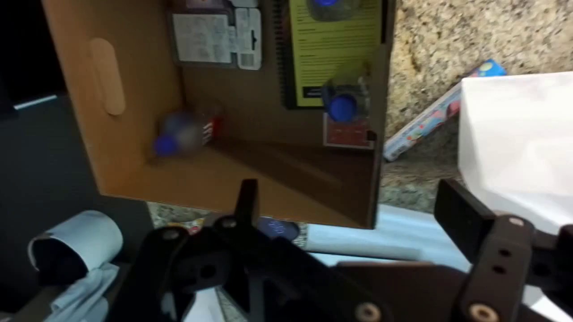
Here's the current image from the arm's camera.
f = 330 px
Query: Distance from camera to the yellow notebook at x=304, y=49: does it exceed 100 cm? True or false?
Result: false
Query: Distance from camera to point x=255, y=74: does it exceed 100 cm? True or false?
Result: false
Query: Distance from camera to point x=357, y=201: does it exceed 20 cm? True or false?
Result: true
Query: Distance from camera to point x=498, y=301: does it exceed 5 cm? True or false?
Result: true
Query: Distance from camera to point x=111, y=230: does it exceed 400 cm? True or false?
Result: false
